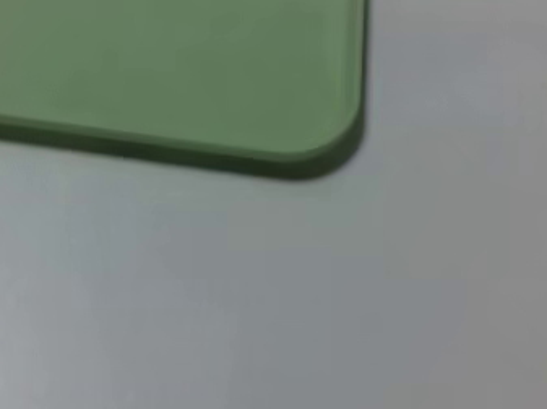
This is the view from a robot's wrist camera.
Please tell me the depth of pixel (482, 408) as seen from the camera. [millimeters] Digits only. 373
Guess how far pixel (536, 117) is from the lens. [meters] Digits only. 0.440
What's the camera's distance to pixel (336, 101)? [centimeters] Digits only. 42.6
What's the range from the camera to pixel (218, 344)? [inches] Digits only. 14.5
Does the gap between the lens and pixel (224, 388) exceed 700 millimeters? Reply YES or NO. NO
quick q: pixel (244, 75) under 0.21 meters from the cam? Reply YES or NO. NO
